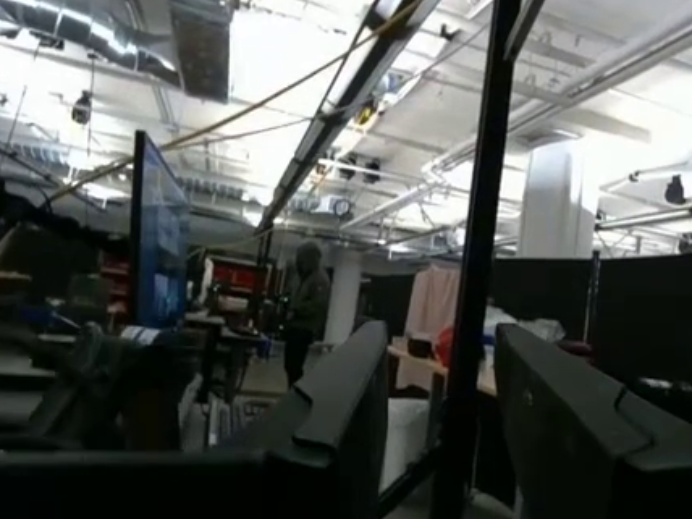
the point at (x=167, y=199) depth: 1.3 m.
distance camera to the point at (x=555, y=21): 3.2 m.
the point at (x=424, y=136) z-depth: 4.9 m.
more distant of the point at (x=668, y=274) / the point at (x=584, y=189): The point at (x=584, y=189).
